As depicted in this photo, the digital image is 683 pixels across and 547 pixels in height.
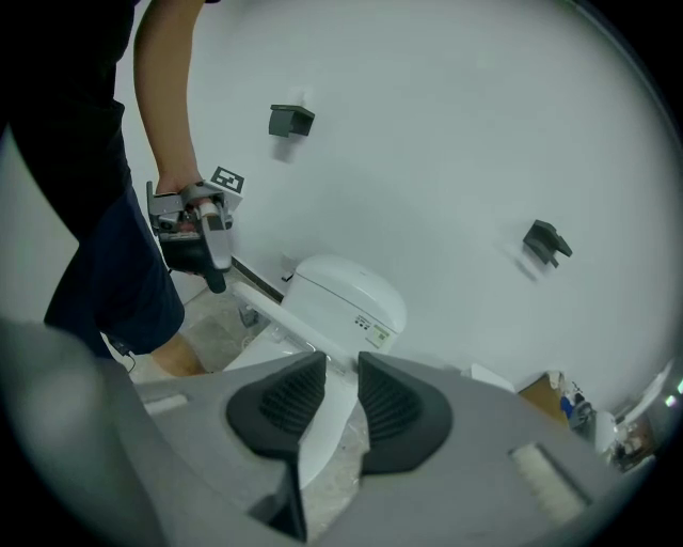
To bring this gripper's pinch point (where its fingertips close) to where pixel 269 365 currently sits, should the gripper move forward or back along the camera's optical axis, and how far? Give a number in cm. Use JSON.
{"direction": "back", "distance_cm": 2.7}

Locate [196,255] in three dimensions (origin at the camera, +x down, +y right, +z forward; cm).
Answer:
(-2.2, -20.6, 18.0)

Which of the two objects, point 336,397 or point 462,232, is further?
point 462,232

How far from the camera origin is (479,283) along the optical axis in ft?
1.783

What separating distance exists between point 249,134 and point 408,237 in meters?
1.033

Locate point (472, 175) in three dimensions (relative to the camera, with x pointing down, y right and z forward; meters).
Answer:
(-0.332, 0.447, 0.419)

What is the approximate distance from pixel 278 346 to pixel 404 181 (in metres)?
0.713

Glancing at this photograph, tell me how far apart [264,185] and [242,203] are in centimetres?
24.3

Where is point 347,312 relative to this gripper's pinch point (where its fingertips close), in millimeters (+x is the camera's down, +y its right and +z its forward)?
(70, 20, 367)

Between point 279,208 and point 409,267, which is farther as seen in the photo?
point 279,208

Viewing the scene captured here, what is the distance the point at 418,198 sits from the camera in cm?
52.9

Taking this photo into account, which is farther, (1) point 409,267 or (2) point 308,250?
(2) point 308,250

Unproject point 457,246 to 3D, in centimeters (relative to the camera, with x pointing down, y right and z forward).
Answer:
(-9.6, 43.5, 53.4)

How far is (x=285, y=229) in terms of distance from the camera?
0.830 meters

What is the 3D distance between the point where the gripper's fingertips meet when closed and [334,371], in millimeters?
445

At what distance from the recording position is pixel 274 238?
89.1cm

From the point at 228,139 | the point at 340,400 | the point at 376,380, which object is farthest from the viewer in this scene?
the point at 228,139

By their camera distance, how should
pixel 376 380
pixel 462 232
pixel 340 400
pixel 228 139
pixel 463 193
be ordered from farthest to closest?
pixel 228 139
pixel 462 232
pixel 463 193
pixel 340 400
pixel 376 380

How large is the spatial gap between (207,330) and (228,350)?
0.182 m

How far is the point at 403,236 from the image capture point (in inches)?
23.91

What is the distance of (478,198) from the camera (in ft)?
1.440

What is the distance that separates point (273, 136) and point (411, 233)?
2.687 feet

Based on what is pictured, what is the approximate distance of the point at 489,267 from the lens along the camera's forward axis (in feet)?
1.659

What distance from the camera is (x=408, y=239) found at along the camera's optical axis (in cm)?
60.5

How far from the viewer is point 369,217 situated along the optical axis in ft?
2.076

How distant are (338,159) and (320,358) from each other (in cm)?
70.6

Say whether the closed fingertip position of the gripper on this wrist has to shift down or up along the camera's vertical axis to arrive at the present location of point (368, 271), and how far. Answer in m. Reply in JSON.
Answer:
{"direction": "up", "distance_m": 0.052}
